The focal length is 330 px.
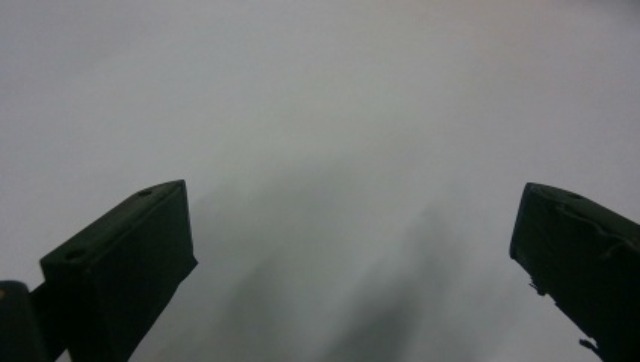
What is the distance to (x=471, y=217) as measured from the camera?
14.6cm

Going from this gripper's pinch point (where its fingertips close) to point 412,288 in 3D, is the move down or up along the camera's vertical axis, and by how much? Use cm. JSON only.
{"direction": "down", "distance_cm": 3.4}

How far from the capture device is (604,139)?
0.180m

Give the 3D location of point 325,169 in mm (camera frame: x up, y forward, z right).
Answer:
(5, 150, 2)

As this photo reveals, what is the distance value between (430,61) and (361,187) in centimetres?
10.3

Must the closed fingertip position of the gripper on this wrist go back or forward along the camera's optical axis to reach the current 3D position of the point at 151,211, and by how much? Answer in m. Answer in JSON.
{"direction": "back", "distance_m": 0.041}

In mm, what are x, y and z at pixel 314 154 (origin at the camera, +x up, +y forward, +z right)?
(13, 154, -3)

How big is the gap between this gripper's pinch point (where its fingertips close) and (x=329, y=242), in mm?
27

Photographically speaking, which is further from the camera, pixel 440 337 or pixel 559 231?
pixel 440 337

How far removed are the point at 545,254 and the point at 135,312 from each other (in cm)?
9.3

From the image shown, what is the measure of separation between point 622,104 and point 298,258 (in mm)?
217

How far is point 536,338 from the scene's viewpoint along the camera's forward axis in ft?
0.403

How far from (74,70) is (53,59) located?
0.046 ft

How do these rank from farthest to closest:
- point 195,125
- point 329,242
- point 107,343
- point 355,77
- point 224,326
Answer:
point 355,77 → point 195,125 → point 329,242 → point 224,326 → point 107,343

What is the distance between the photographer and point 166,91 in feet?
0.534

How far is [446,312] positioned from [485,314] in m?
0.016

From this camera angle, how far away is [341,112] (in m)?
0.169

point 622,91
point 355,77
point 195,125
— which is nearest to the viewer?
point 195,125

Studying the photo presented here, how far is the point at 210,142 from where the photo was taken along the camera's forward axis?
0.493 ft

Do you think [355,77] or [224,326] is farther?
[355,77]

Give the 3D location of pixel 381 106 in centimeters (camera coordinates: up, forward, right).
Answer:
(4.0, 17.4, 3.2)

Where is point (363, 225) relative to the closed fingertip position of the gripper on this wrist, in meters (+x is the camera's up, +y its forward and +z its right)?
(-0.011, 0.025, 0.008)

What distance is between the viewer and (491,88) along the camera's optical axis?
0.628 feet

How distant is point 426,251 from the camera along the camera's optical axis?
0.445 ft

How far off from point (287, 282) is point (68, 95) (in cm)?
13.7

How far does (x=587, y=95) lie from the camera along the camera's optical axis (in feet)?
0.649

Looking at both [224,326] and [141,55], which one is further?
[141,55]
